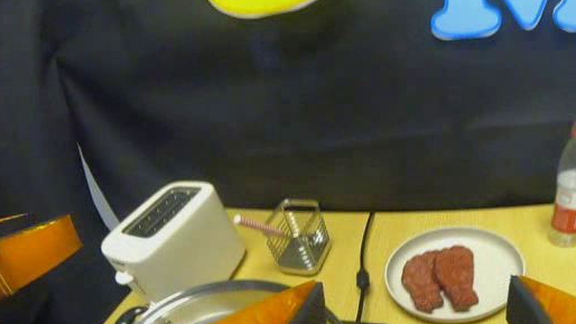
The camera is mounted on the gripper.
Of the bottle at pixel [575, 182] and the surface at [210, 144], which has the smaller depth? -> the bottle at pixel [575, 182]
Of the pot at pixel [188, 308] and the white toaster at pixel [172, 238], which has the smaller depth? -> the pot
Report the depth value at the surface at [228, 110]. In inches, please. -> roughly 26 in
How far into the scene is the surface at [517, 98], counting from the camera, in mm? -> roughly 492 mm
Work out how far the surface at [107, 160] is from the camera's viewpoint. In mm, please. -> roughly 746 mm
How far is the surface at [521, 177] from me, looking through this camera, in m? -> roughly 0.55 m
